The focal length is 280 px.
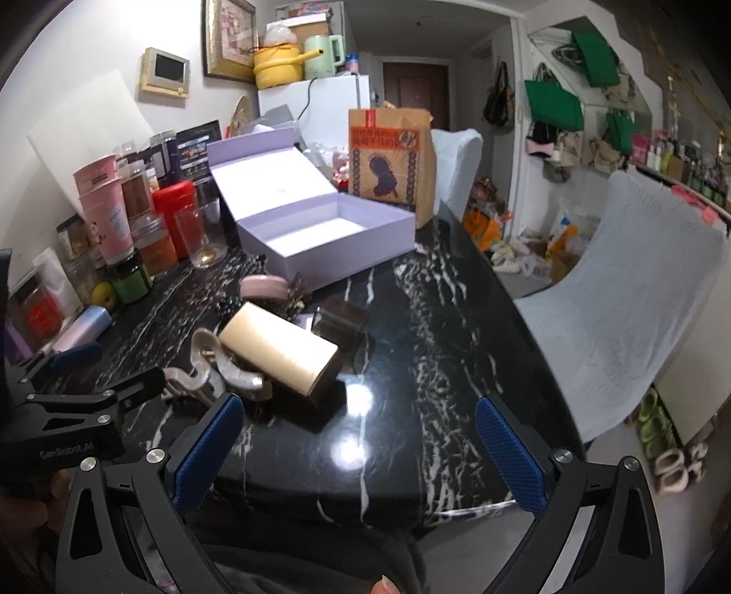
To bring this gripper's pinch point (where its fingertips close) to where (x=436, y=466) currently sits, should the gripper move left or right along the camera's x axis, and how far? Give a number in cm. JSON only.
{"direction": "right", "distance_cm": 5.3}

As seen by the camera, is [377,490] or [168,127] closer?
[377,490]

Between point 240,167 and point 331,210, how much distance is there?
0.778ft

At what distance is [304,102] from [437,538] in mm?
1387

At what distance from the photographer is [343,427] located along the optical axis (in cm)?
20.4

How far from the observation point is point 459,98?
264.5 centimetres

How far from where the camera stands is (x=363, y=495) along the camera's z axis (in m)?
0.159

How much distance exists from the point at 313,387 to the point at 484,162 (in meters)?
2.984

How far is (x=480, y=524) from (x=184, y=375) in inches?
10.27

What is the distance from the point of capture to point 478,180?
2.297 m

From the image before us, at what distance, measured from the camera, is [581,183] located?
60.61 inches

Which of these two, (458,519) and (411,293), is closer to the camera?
(458,519)

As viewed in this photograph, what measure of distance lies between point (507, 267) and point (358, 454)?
6.391 ft

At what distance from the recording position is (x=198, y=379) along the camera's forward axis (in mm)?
199

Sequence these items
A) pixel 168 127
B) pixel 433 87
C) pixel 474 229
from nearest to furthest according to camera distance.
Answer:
pixel 168 127
pixel 474 229
pixel 433 87

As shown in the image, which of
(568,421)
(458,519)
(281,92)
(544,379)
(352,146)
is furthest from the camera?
(281,92)

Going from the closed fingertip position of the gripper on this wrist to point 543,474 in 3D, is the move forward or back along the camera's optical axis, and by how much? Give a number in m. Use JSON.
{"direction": "back", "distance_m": 0.073}

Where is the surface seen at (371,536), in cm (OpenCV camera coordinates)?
(0.7, 15.1, 14.5)

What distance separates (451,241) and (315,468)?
0.421 metres

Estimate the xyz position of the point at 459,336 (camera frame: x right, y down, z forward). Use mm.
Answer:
(103, 25, 277)

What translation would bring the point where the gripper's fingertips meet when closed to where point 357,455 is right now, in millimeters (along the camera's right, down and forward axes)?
(-3, 67, 55)

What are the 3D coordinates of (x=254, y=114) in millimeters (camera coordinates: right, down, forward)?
(-525, -982, 1070)

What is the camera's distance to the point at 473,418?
0.657 feet

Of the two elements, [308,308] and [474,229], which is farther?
[474,229]

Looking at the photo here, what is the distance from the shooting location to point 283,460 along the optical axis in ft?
0.594

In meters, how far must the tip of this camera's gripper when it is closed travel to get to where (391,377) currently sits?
0.117

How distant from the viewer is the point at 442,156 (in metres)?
0.713
